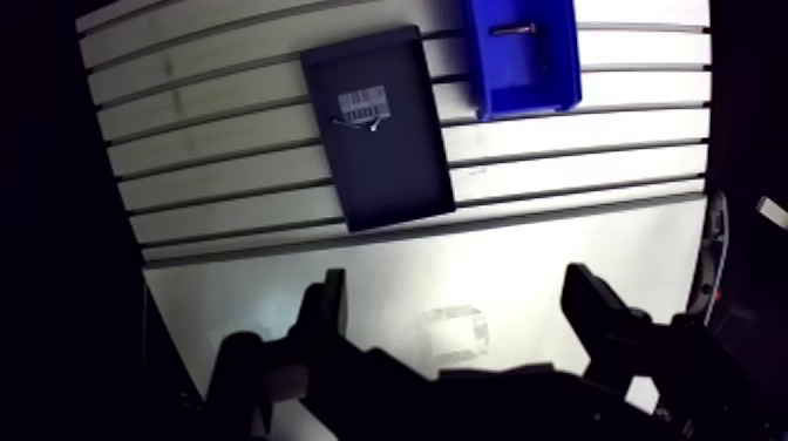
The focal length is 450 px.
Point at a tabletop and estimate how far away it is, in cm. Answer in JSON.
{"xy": [529, 258], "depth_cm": 54.8}
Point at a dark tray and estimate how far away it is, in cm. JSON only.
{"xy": [393, 176], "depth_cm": 51.2}
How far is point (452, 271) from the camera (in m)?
0.56
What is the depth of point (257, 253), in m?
0.56
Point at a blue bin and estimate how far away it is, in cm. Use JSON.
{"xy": [524, 104], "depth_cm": 44.8}
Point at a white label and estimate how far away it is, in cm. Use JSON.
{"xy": [361, 99], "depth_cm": 47.5}
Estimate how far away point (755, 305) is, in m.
1.74
